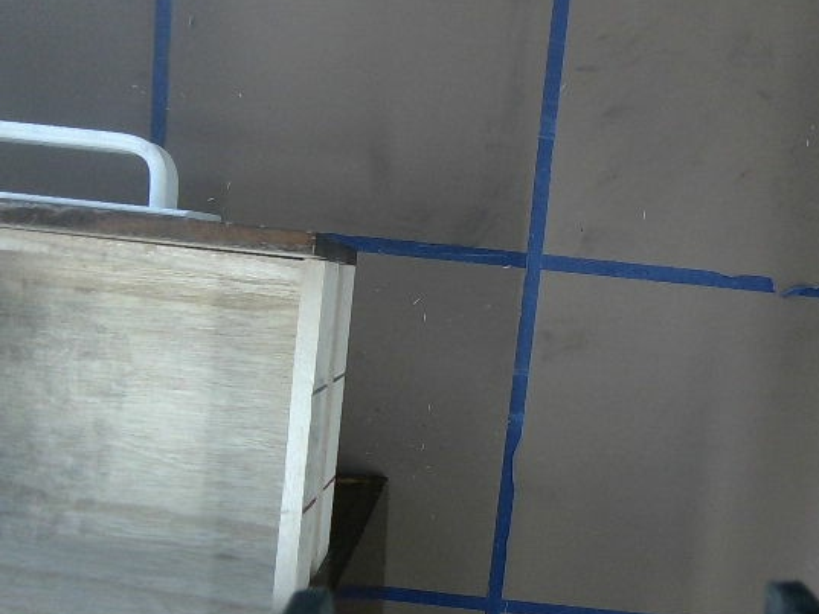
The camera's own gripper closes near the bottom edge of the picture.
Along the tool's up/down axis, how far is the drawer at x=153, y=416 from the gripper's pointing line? 3 mm up
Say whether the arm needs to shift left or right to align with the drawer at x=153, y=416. left
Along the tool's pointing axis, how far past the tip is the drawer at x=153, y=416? 185 mm
